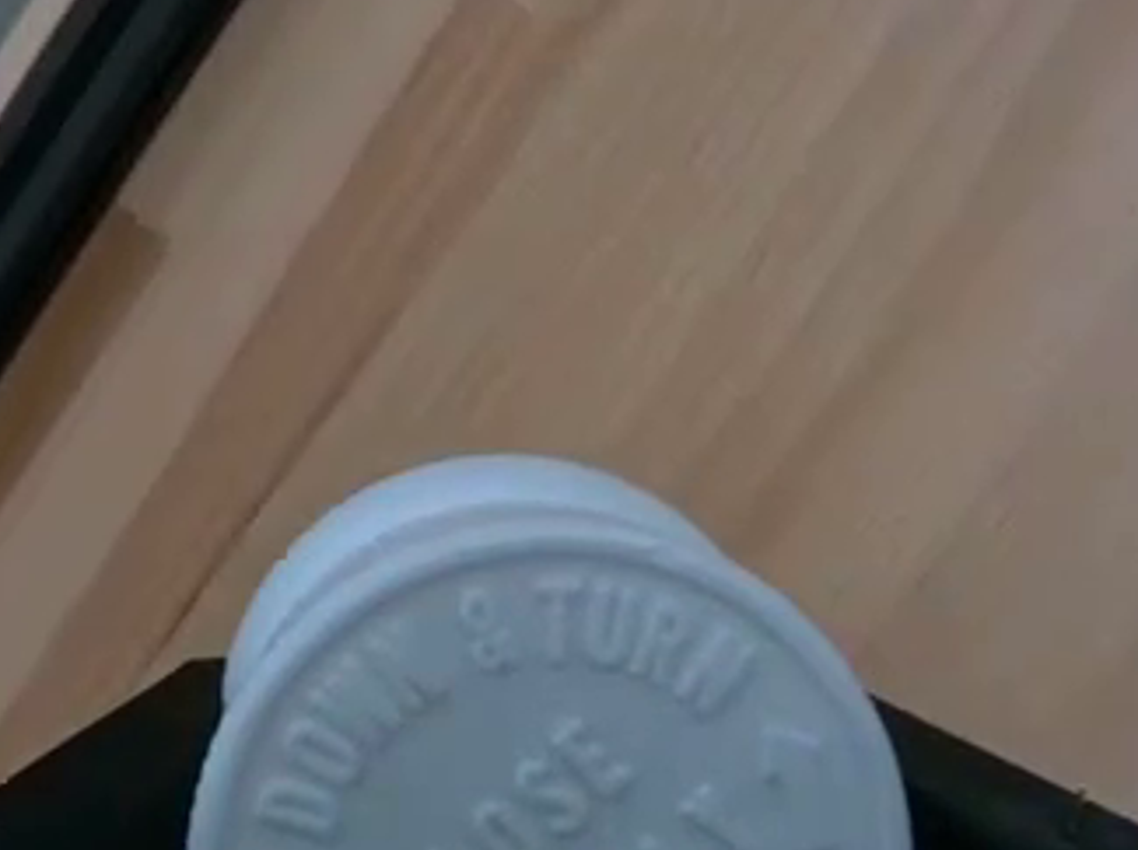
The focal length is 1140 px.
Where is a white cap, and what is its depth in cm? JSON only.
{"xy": [551, 848], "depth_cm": 7.0}
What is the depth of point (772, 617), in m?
0.070
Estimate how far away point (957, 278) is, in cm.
16.4
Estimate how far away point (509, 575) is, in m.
0.070
